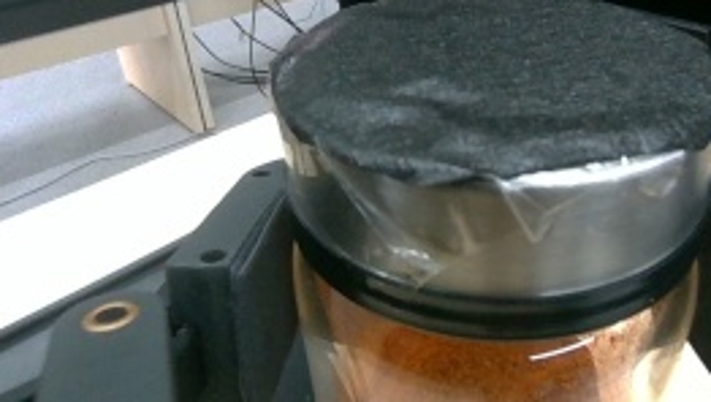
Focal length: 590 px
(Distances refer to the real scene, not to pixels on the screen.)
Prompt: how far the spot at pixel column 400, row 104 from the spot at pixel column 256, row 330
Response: 1.4 in

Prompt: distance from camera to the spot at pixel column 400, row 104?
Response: 2.7 in

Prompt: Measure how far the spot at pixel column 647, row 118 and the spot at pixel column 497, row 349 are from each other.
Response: 1.2 in

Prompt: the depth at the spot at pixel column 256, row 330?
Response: 3.1 in

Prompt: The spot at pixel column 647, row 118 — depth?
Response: 2.4 in

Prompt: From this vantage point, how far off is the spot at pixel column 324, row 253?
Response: 2.8 in

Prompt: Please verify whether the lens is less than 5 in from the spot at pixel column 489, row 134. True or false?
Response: True

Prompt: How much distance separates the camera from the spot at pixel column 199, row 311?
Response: 2.9 in

